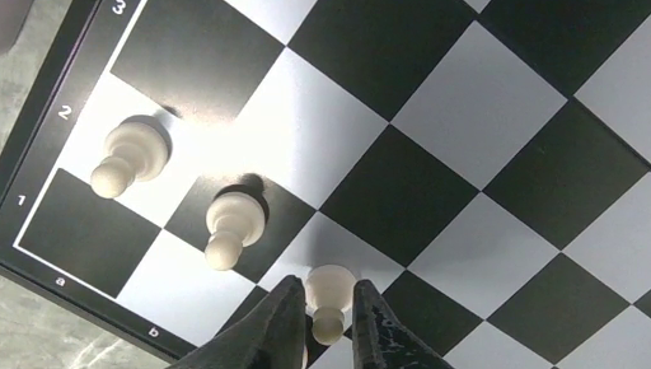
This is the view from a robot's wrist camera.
The distance from the camera to point (x=181, y=339) is 17.5 cm.
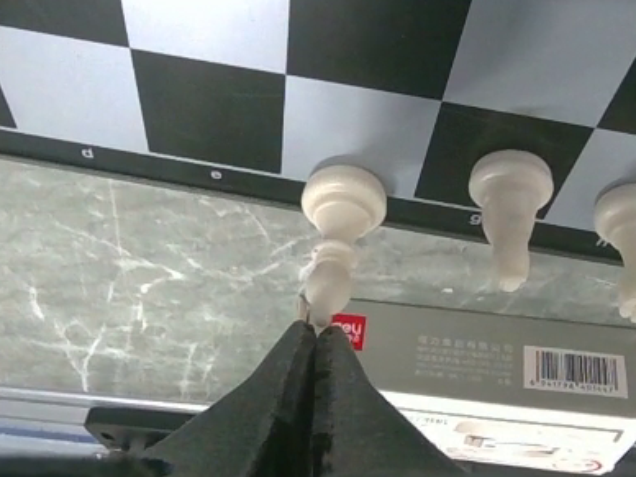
The distance from the camera to point (x=69, y=23) is 14.0 cm.
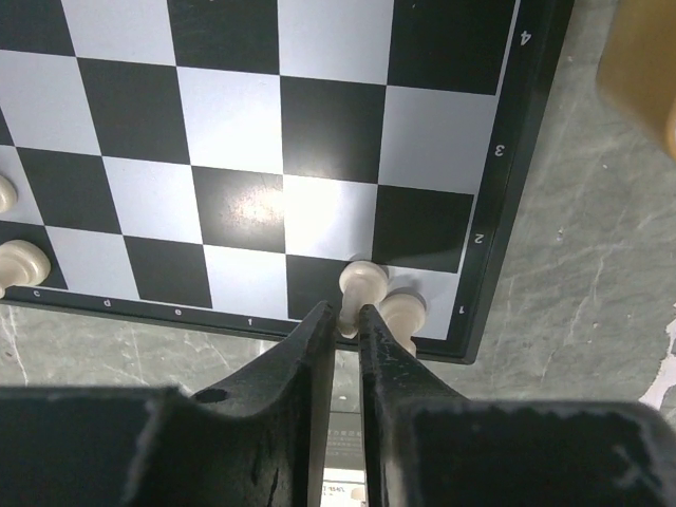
The distance from the camera to point (x=129, y=245) is 17.9 cm.
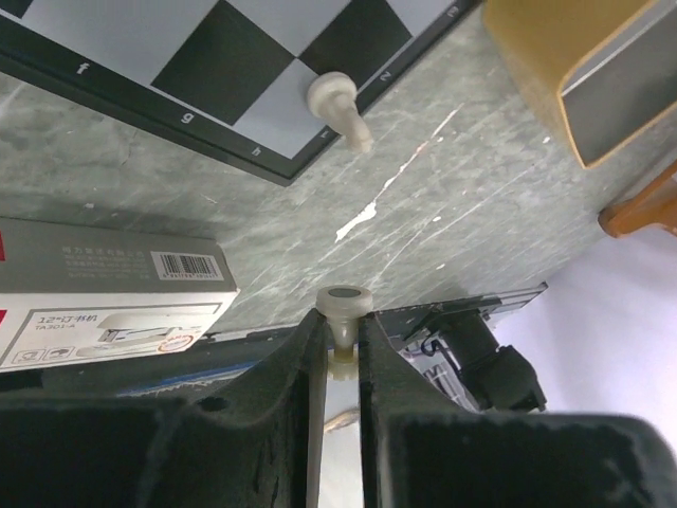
The distance from the camera to point (x=589, y=50) is 15.5 cm.
